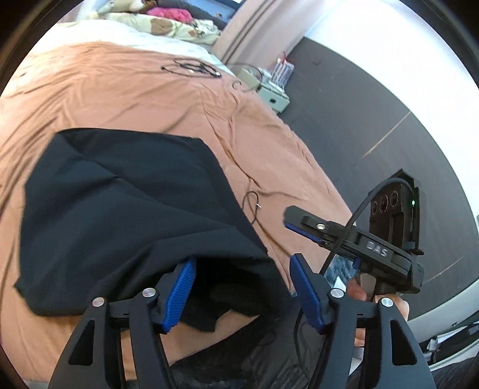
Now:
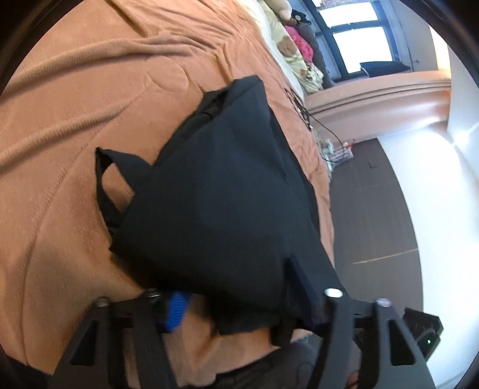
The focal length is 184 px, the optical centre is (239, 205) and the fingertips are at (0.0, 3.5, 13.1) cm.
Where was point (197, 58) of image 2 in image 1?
[37, 152]
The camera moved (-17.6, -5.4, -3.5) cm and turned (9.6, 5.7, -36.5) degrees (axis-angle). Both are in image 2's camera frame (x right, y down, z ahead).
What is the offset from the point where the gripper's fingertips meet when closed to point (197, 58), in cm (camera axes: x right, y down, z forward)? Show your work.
In image 1: (37, 152)
Lens distortion: too large to triangulate
Depth ≈ 17.8 cm
Right of the camera ≈ -5.5 cm
Down from the camera ≈ -19.2 cm
Offset = (right, down, depth) − fingertips = (-5.5, -19.2, 17.8) − (0.0, 3.5, 13.1) = (-5.5, -22.7, 4.7) cm
Would the fingertips close on that exact spot? no
